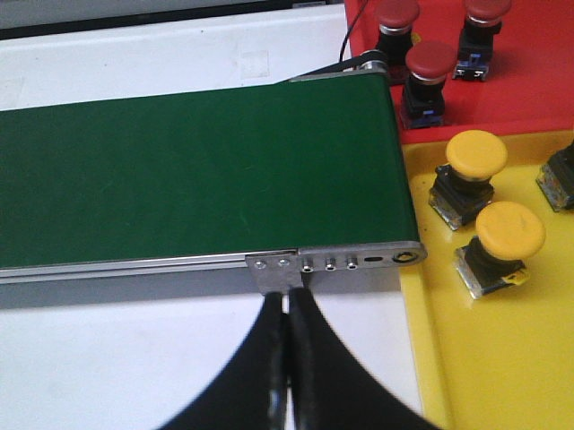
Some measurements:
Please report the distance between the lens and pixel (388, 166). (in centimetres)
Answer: Approximately 30.4 cm.
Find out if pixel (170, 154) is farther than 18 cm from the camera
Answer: Yes.
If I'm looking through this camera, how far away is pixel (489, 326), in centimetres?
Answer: Approximately 30.8 cm.
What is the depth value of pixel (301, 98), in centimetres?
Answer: Approximately 34.6 cm.
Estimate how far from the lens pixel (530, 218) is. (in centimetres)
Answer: Approximately 26.4 cm.
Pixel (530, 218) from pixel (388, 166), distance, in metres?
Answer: Approximately 0.091 m.
